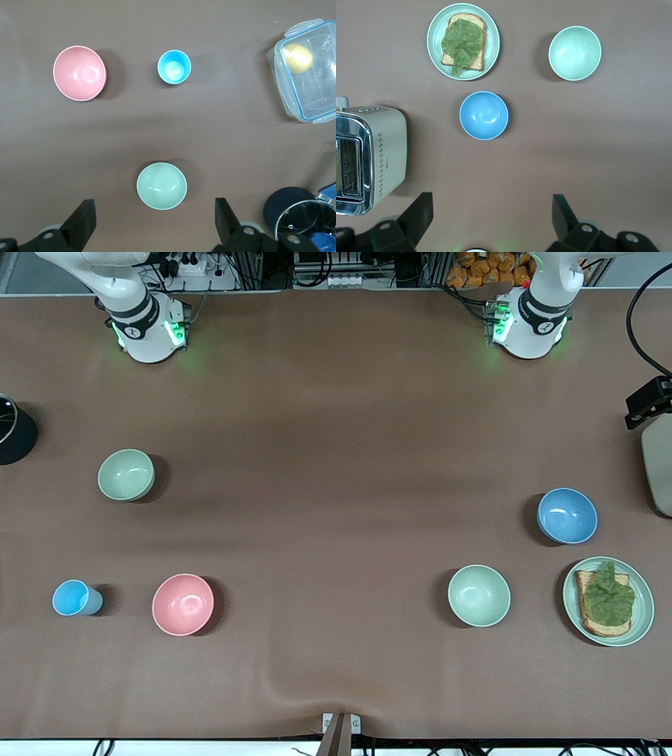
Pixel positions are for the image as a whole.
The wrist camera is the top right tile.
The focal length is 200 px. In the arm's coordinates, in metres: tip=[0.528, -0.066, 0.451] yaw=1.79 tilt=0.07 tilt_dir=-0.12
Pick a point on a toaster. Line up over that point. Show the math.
Toaster: at (370, 157)
Going straight down, the gripper lands at: (505, 127)
Offset right in the picture: about -0.305 m
Offset up in the picture: about -0.045 m
Picture right, in the arm's axes = (cos(yaw), sin(yaw)) = (cos(1.79), sin(1.79)) = (-0.217, 0.976)
Picture up, in the arm's axes = (-sin(yaw), cos(yaw)) = (-0.976, -0.217)
Move = offset right * picture right + offset up * picture up = -0.305 * (-0.217, 0.976) + (-0.045) * (-0.976, -0.217) = (0.110, -0.288) m
Goal = tip + move = (0.528, -0.066) + (0.110, -0.288) = (0.638, -0.354) m
Length of the move = sqrt(0.110^2 + (-0.288)^2) = 0.308 m
Lined up to begin with (within 0.02 m)? 0.308 >= 0.02, so no
